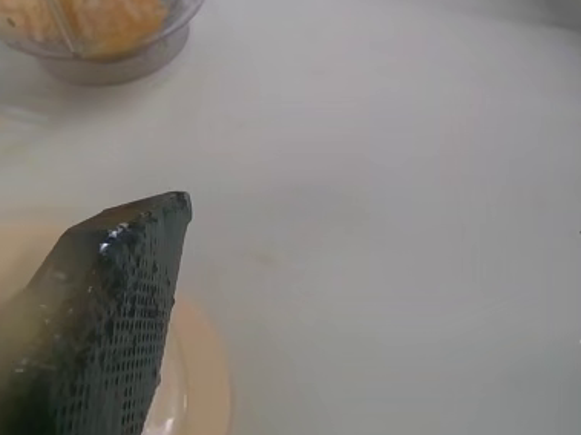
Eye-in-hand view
point column 157, row 228 vs point column 580, row 62 farther:
point column 580, row 62
camera depth of point column 296, row 293 (centimetres):
22.1
point column 281, row 299 camera depth (centimetres):
22.0
point column 112, row 135 camera depth (centimetres):
26.5
lens-to-point column 152, row 26 distance (centimetres):
24.7
